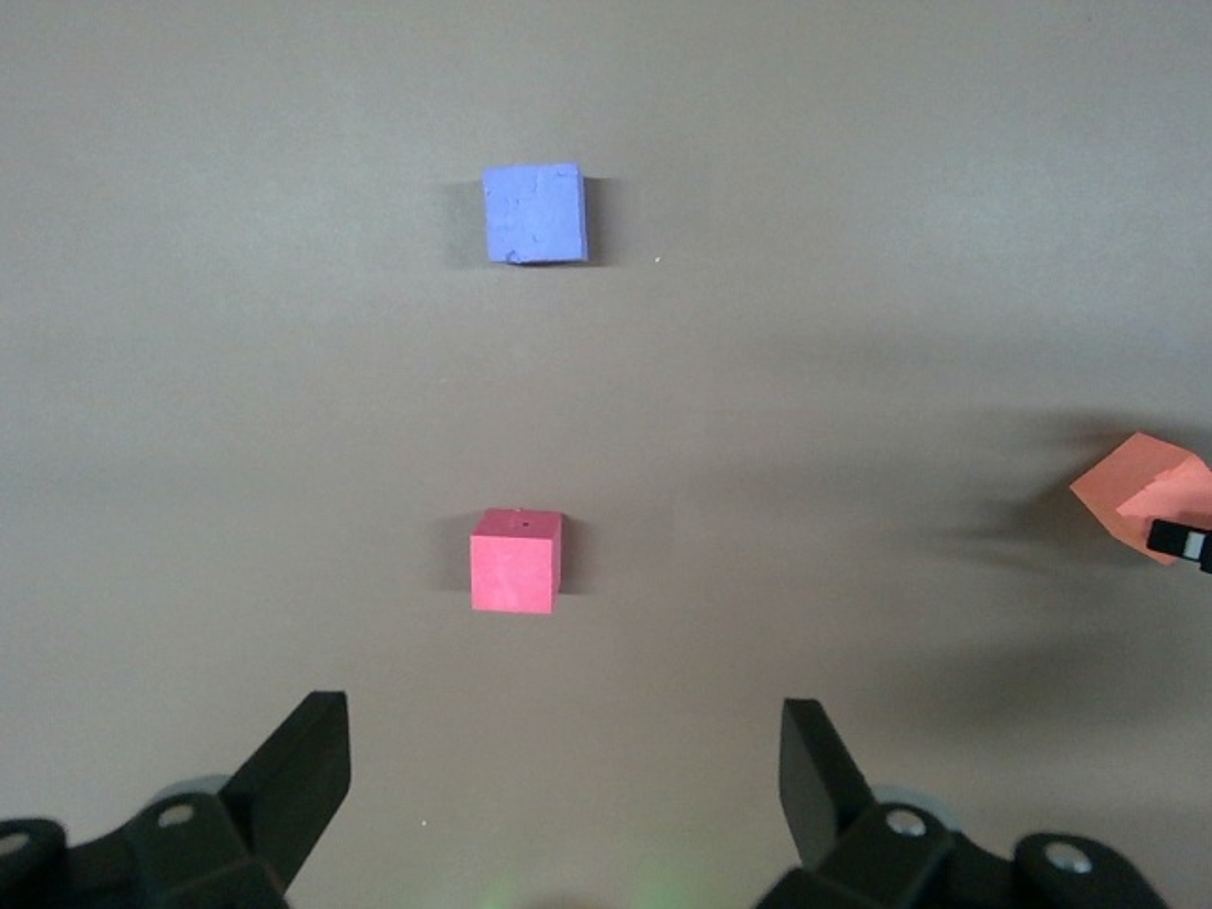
(1) If you slide a sheet of paper up over the printed photo from its bottom edge, which of the pinkish-red cube located at (517, 563) or the purple cube located at (533, 211) gets hidden first?
Solution: The pinkish-red cube.
(2) Pushing the orange block located at (1133, 491) away from the pinkish-red cube located at (517, 563): right or left, camera view?
Solution: Right.
(3) If the picture were mirrored horizontally, on which side of the pinkish-red cube located at (517, 563) would the orange block located at (1133, 491) show up, right or left?
Solution: Left.
